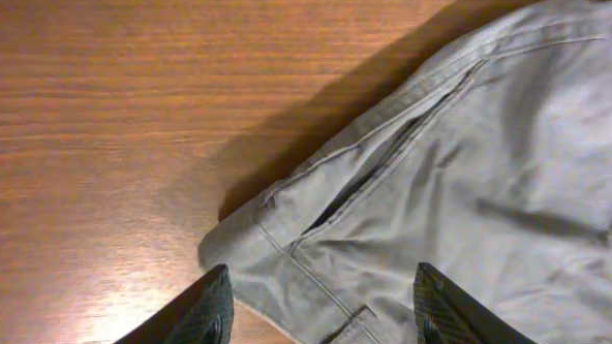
- camera range to the grey cloth seen at x=475, y=181: 0.217 metres
- the grey cloth seen at x=475, y=181 offset from gripper (L/R): Right: 0.098 metres
